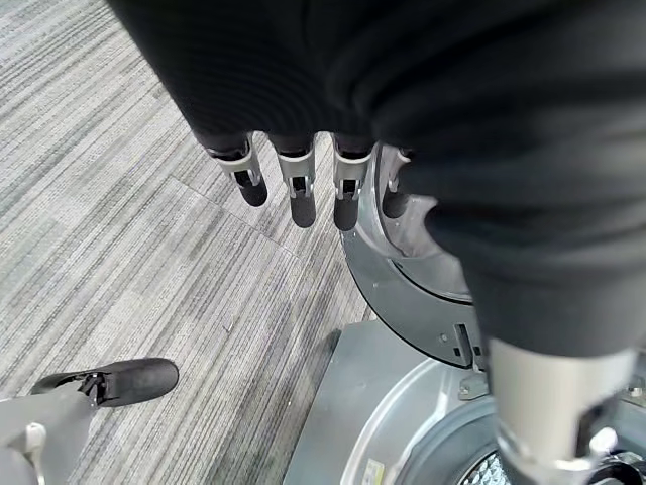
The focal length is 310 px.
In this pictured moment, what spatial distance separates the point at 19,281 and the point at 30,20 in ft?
1.61

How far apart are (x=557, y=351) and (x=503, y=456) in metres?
0.05

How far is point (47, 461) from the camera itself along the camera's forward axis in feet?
0.77

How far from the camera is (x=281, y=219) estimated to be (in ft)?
2.25

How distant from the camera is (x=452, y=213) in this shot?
0.217 ft

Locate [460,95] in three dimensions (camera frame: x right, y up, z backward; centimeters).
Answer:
(2.1, 2.7, -5.1)

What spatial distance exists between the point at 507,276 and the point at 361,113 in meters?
0.05

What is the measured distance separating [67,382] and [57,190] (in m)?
0.32

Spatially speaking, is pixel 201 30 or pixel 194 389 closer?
pixel 201 30

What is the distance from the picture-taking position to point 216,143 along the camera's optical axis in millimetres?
103

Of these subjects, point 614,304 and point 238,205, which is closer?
point 614,304

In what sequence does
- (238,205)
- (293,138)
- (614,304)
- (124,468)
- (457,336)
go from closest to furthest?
(614,304), (293,138), (457,336), (124,468), (238,205)

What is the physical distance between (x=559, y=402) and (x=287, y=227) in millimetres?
638

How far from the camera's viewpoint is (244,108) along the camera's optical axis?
0.08 meters

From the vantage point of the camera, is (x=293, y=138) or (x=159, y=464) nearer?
(x=293, y=138)

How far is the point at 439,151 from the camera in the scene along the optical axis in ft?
0.20

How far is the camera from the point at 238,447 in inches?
21.48

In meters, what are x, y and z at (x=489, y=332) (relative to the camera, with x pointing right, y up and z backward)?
(0.038, -0.017, -0.075)

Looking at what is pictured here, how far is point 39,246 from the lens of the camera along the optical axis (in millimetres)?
495

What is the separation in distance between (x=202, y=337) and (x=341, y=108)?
1.845 feet

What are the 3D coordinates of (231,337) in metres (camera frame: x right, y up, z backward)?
(-0.180, -0.141, -0.579)

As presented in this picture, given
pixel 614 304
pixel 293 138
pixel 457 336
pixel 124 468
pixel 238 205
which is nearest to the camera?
pixel 614 304

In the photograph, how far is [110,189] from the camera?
56.0 cm
